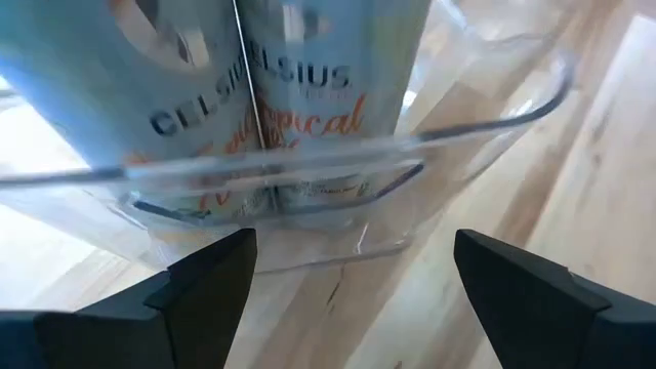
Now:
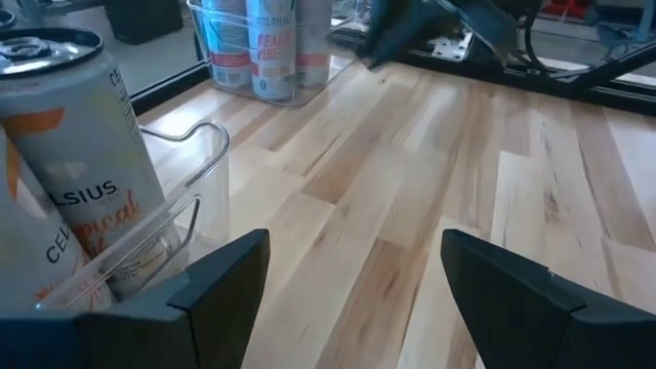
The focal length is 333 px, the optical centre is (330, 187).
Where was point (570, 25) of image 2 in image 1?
out of view
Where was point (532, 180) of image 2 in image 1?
out of view
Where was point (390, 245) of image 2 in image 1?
[470, 91]
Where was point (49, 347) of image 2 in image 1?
on the gripper
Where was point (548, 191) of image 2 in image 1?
out of view
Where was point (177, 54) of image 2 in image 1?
out of view
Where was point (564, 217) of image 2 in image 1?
out of view
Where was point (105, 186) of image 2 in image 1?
moved
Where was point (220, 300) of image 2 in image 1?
on the gripper
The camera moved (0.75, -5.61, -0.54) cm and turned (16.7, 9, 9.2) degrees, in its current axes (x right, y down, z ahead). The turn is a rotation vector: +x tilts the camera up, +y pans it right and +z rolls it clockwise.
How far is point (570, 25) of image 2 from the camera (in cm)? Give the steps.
Match in image 1: out of view, so can't triangulate
Depth: about 314.3 cm
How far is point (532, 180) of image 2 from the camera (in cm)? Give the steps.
Match in image 1: out of view, so can't triangulate
Depth: about 34.7 cm
